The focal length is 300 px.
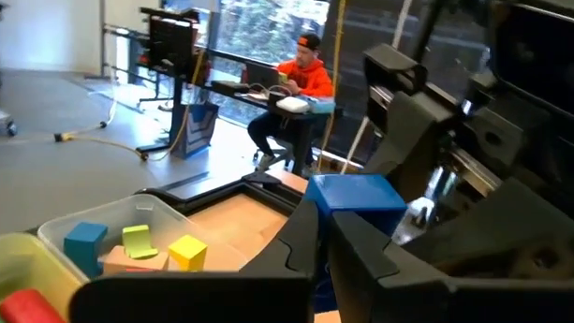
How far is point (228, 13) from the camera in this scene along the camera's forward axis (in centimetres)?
366.6

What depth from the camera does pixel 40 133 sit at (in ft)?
8.634

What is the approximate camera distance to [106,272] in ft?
1.067

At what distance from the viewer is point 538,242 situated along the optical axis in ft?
0.336

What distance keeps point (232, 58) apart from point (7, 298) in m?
3.539

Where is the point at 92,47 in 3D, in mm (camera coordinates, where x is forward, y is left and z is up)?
(4486, 2908, 1704)

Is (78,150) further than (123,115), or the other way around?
(123,115)

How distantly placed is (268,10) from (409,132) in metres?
3.742

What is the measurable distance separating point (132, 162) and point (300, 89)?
1535mm

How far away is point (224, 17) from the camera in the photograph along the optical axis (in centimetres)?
369.5

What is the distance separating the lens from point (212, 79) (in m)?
2.351

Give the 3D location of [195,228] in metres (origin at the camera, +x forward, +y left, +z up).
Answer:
(0.359, 0.109, -0.080)

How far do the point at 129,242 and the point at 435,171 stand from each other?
35.2 centimetres

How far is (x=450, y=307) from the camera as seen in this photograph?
3.5 cm

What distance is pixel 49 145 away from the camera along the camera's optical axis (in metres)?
2.475

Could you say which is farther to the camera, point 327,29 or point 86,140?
point 327,29

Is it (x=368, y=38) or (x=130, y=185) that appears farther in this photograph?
(x=368, y=38)
